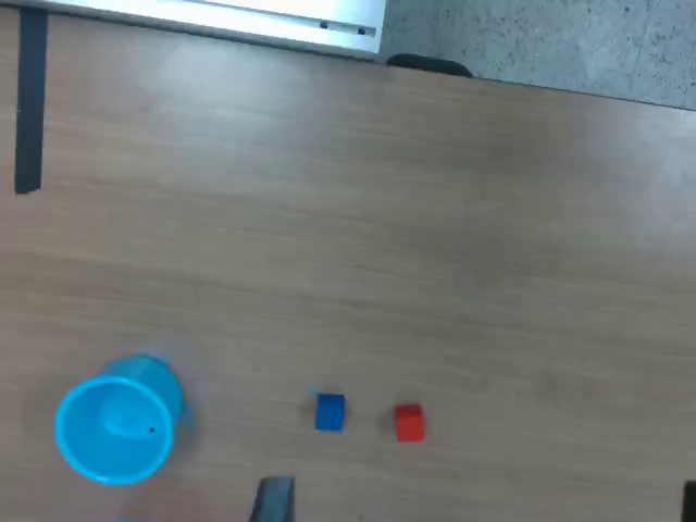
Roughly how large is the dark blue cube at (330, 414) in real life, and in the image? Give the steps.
Actual size ≈ 3.5 cm
Edges: (330, 394), (330, 431)
Apparent size = 431 - 394 = 37 px
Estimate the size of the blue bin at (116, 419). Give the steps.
Actual size ≈ 9.6 cm
Edges: (94, 378), (155, 470)
Apparent size = sqrt((155 - 94)^2 + (470 - 378)^2) = 110 px
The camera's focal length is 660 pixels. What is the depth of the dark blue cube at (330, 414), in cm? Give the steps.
Distance from the camera = focal length * actual size / apparent size = 660 * 3.5 / 37 = 62.4 cm
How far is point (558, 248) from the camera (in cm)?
61.5
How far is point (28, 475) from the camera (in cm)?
65.6
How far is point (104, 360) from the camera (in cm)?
63.1
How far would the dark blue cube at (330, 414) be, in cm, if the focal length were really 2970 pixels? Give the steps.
Distance from the camera = focal length * actual size / apparent size = 2970 * 3.5 / 37 = 280.9 cm
